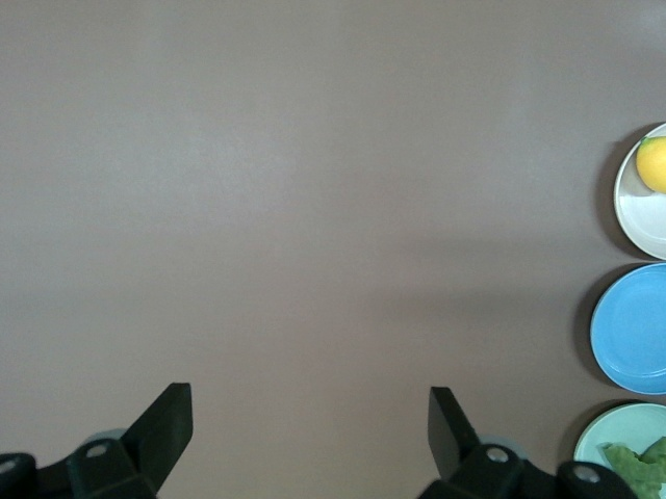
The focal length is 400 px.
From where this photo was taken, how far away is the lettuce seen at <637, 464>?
About 607 millimetres from the camera.

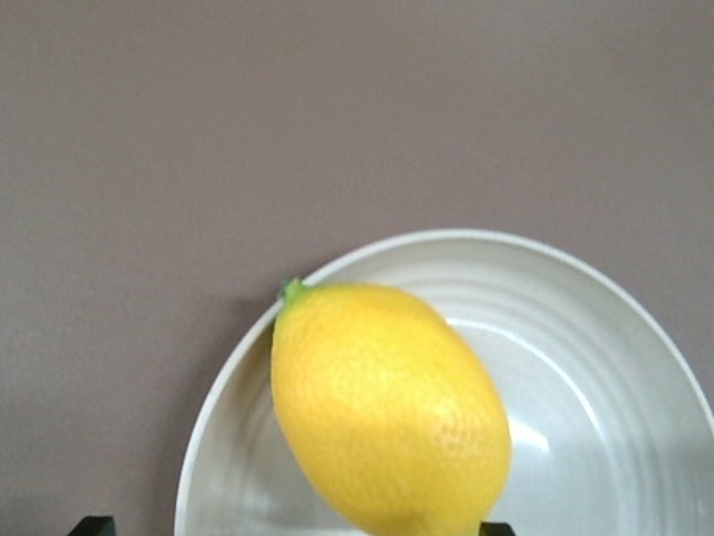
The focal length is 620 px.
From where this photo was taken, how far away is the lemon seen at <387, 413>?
About 151 millimetres from the camera.

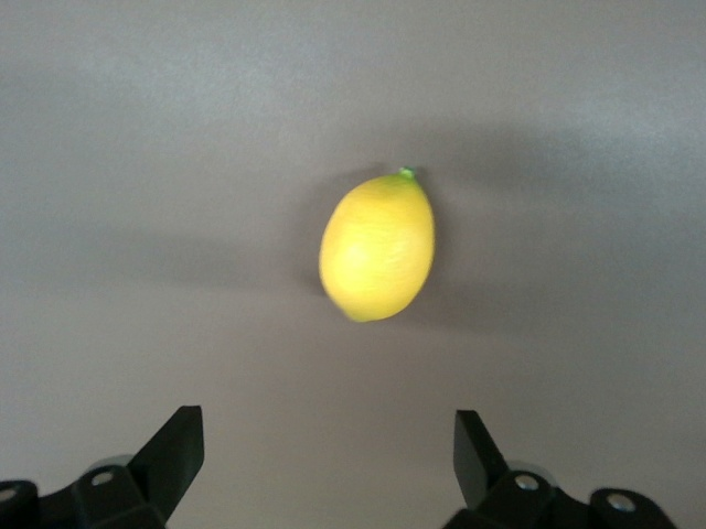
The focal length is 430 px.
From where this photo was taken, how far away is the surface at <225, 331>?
About 295 millimetres from the camera.

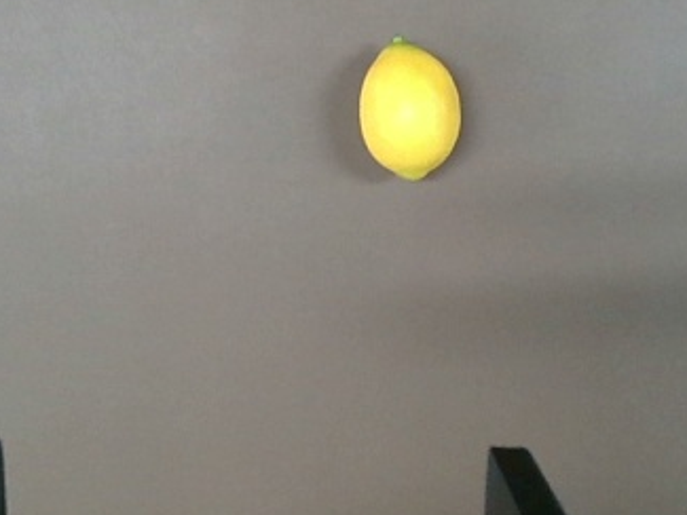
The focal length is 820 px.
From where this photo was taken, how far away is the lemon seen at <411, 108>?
About 517 millimetres from the camera.

